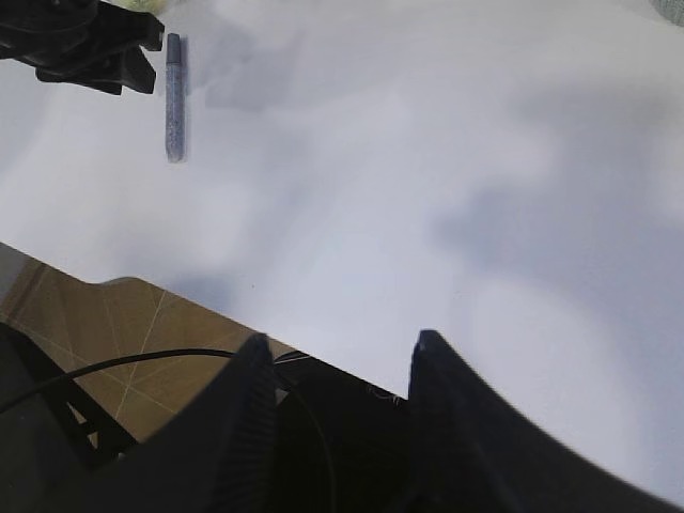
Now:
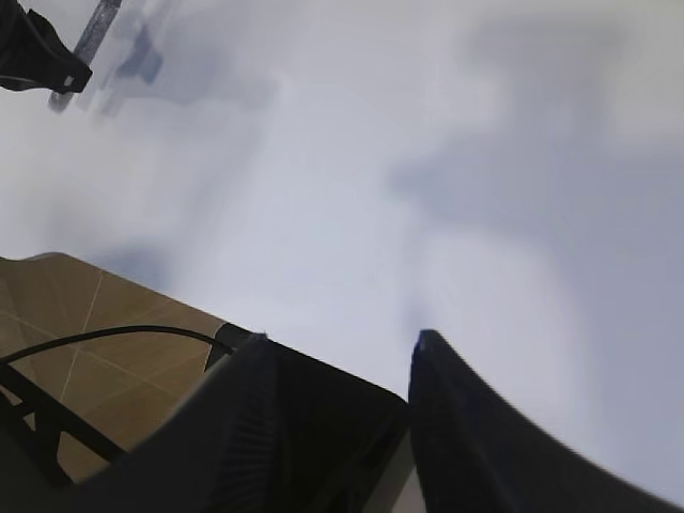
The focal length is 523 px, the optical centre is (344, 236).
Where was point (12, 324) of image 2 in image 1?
[68, 361]
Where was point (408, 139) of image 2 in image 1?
[458, 177]
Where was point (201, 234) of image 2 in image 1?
[263, 262]
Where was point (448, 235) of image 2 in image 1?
[496, 266]
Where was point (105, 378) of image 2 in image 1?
[151, 418]
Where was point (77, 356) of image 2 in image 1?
[126, 394]
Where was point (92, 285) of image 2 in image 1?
[145, 325]
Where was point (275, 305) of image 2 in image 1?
[329, 329]
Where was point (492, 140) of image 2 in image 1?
[538, 178]
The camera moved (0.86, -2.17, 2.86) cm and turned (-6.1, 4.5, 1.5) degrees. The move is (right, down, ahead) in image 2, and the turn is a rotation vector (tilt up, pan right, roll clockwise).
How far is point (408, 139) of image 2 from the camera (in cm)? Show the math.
In image 1: (458, 177)
Lens distortion: small
Corrected for the turn = (458, 177) rotated by (6.1, -4.5, -1.5) degrees = (415, 118)
Shift in y = 118 − 139 = -21 px
Pixels from centre = 118 − 236 = -118 px
Depth = (focal length × move down − pixels from centre × move ahead) / shift = (523 × (-2.17) − (-118) × 2.86) / (-21) = (-1134.91 − (-337.48)) / (-21) = -797.43 / (-21) = 38.0 cm
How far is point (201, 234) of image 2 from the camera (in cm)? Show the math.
In image 1: (263, 262)
Lens distortion: small
Corrected for the turn = (263, 262) rotated by (6.1, -4.5, -1.5) degrees = (220, 209)
Shift in y = 209 − 234 = -25 px
Pixels from centre = 209 − 236 = -27 px
Depth = (focal length × move down − pixels from centre × move ahead) / shift = (523 × (-2.17) − (-27) × 2.86) / (-25) = (-1134.91 − (-77.22)) / (-25) = -1057.69 / (-25) = 42.3 cm
